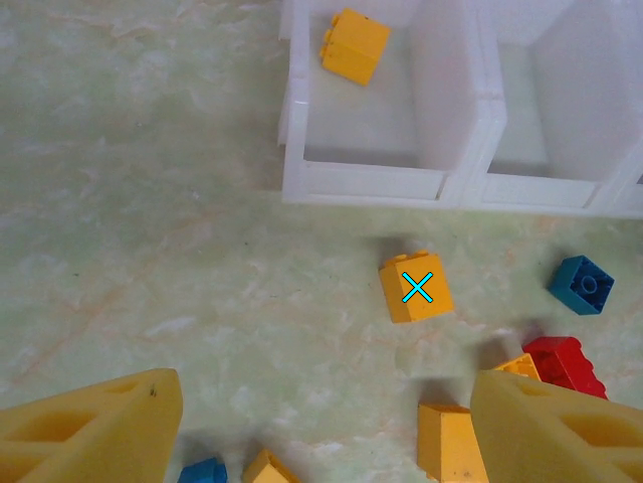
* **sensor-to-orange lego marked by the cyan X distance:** 25 cm
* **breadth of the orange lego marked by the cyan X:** 4 cm
